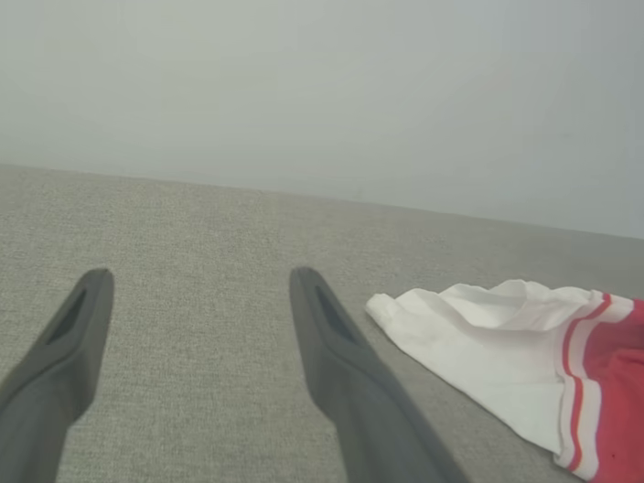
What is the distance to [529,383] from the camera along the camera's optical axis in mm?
282

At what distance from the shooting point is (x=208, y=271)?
297 mm

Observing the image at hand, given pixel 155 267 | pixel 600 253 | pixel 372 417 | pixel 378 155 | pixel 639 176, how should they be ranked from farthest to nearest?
pixel 639 176 > pixel 378 155 > pixel 600 253 > pixel 155 267 > pixel 372 417

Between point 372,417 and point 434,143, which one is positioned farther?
point 434,143

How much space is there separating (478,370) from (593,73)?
1.821 ft

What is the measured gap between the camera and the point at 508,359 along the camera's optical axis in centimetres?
29.4

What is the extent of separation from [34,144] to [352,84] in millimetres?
417

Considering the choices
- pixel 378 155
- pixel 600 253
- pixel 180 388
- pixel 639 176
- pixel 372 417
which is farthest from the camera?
pixel 639 176

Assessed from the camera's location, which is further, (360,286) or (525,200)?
(525,200)

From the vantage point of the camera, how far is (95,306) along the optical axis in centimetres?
7.8

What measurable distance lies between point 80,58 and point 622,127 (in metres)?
0.745

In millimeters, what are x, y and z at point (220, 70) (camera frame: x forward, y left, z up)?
(536, 122, 209)

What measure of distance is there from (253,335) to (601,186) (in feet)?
2.306

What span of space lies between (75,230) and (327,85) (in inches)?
15.23

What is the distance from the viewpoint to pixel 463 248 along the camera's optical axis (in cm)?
43.7

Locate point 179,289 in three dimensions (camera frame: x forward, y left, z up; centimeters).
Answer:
(27.1, 8.9, -3.0)

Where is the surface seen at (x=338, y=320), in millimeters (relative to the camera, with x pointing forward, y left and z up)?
(88, -3, -15)

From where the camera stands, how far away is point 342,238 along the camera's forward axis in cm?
39.1

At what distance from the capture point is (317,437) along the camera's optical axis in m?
0.212

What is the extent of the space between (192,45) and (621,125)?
0.611 m

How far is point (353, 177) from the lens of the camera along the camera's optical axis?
2.163ft

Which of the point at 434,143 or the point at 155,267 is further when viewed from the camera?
the point at 434,143

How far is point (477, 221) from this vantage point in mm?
516
